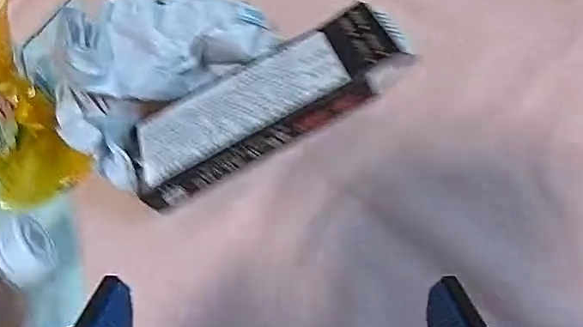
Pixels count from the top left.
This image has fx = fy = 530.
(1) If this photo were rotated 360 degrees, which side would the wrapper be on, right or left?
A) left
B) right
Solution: A)
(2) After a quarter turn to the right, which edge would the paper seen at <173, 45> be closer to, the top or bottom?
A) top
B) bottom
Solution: A)
